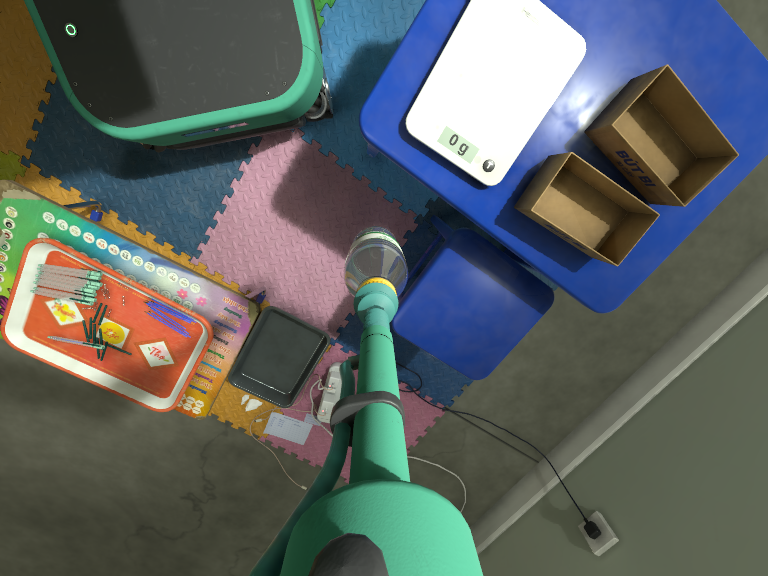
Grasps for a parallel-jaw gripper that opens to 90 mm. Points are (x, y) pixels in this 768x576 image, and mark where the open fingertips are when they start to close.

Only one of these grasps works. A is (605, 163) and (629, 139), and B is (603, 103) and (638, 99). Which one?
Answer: A

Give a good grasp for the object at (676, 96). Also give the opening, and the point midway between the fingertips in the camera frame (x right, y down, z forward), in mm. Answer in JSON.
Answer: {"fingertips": [[632, 196], [659, 169]], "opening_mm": 50, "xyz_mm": [392, -157, 473]}

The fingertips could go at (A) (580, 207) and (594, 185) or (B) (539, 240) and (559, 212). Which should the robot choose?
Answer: B

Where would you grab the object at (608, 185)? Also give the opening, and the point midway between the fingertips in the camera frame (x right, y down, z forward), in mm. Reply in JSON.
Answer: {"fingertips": [[593, 195], [609, 173]], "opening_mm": 36, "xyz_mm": [325, -155, 472]}

